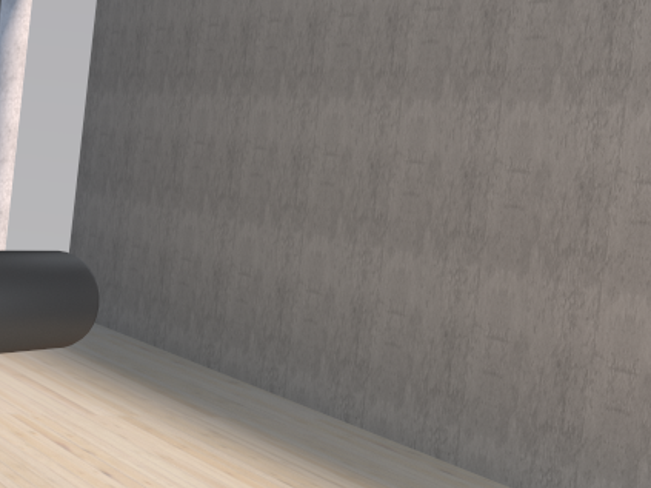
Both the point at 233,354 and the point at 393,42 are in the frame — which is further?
the point at 233,354

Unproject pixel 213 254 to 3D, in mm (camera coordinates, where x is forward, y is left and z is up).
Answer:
(5610, 463, -44)

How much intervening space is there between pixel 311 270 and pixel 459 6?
114cm

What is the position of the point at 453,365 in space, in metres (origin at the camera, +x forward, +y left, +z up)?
(4.30, -0.39, -0.38)

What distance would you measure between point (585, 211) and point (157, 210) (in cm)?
262

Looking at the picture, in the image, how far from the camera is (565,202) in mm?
3946

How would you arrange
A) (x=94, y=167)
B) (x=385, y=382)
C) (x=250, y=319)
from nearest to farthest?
(x=385, y=382), (x=250, y=319), (x=94, y=167)

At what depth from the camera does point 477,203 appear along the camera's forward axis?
426 cm

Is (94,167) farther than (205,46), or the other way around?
(94,167)

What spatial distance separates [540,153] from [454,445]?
3.07ft

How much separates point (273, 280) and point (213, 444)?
1.22m

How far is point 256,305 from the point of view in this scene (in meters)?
5.30

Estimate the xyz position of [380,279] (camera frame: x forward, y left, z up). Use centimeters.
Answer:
(464, -18, -12)

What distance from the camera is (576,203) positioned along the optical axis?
391 cm

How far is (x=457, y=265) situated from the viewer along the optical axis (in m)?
4.32

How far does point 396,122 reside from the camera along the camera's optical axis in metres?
4.63

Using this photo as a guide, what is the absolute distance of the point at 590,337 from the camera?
12.6ft

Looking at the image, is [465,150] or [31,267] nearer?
[31,267]

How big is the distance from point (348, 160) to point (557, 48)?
3.44 ft

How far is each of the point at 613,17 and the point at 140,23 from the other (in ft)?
9.90

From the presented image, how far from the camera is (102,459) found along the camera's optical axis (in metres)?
3.68

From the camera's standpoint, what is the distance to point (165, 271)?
234 inches

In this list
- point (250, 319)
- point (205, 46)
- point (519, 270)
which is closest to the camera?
point (519, 270)
